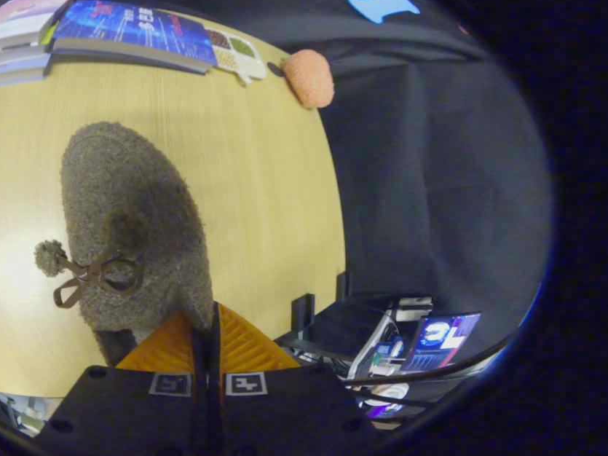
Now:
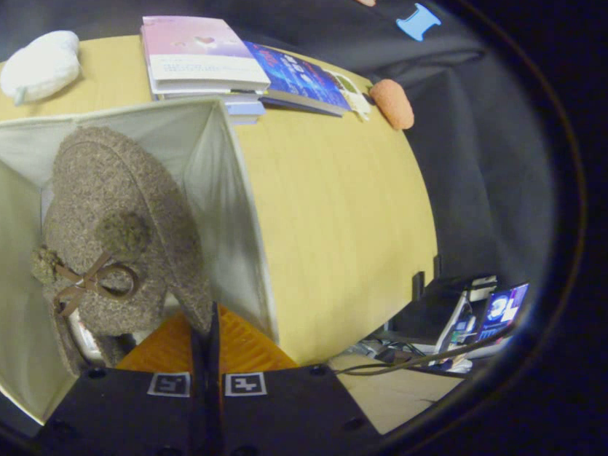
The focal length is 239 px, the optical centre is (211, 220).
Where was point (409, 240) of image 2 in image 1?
[283, 250]
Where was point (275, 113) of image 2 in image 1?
[80, 66]
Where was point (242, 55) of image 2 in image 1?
[39, 13]
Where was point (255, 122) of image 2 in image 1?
[43, 77]
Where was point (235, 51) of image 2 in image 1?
[38, 11]
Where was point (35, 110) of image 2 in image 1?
out of view
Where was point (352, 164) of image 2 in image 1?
[183, 131]
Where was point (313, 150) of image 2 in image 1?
[112, 107]
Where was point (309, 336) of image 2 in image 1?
[57, 360]
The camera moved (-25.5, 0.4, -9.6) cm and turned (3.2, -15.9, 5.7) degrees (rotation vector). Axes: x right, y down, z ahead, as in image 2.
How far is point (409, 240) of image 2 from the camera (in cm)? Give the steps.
Match in image 1: (283, 250)
Lens distortion: too large to triangulate
Depth ≈ 43.1 cm
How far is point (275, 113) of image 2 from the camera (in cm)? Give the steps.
Match in image 1: (80, 66)
Lens distortion: too large to triangulate
Depth ≈ 39.0 cm
